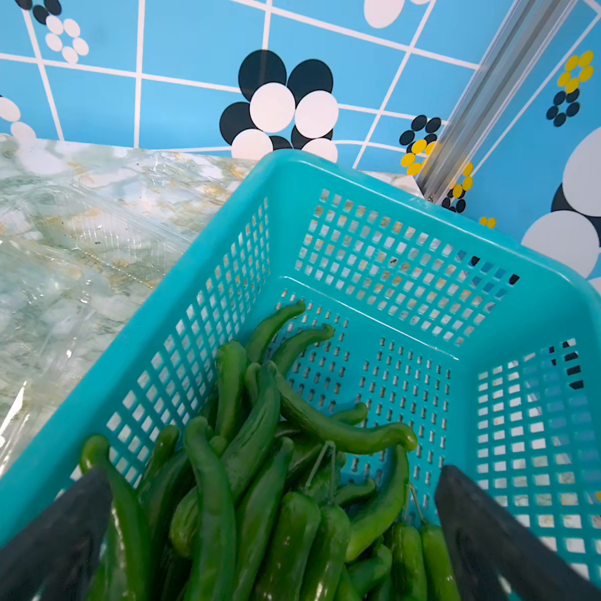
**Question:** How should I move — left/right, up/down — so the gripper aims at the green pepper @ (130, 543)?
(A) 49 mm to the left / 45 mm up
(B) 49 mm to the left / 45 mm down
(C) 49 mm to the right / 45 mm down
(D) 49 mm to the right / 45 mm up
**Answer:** B

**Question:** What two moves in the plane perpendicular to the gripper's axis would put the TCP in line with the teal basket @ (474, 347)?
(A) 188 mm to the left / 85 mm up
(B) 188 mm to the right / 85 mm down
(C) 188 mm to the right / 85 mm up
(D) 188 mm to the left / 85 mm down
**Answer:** B

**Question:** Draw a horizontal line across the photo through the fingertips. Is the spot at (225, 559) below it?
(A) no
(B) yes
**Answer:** B

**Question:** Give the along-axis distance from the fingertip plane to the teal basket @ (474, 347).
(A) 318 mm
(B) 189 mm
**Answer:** B

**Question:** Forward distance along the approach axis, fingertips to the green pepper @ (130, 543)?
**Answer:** 10 mm

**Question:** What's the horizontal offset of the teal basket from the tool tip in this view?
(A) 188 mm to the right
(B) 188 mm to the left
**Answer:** A

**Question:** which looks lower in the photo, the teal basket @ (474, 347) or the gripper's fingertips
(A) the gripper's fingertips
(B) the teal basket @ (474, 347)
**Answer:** A

